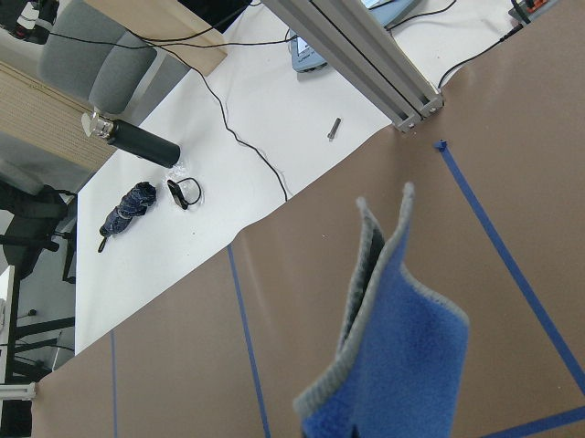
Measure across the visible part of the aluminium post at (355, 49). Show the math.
Physical size ≈ 6.4 cm
Endpoints: (336, 69), (380, 23)
Size in the image = √((380 - 336)² + (69 - 23)²) = 64 px
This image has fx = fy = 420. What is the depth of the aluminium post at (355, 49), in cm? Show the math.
Depth = focal length × physical size / size in the image = 420 × 6.4 / 64 = 42.0 cm
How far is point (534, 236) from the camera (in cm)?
44.8
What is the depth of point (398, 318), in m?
0.19
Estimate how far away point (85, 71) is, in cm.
200.3
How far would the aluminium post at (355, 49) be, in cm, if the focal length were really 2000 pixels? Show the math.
Depth = focal length × physical size / size in the image = 2000 × 6.4 / 64 = 200.0 cm
